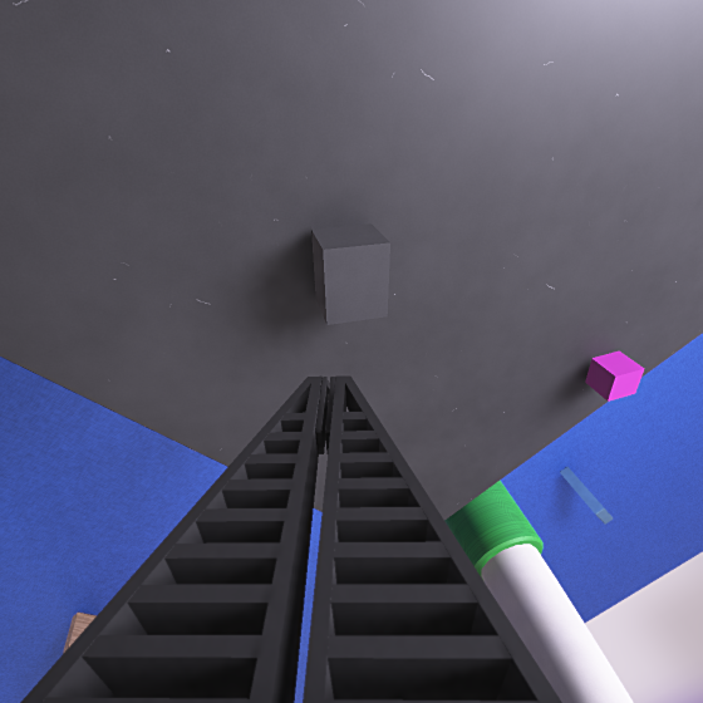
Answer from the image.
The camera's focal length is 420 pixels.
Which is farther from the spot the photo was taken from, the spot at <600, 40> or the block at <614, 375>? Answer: It would be the block at <614, 375>.
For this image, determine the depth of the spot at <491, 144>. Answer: About 9.1 inches.
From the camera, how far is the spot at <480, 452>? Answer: Around 15.1 inches.
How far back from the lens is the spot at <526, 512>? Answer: Roughly 91.5 inches from the viewpoint.
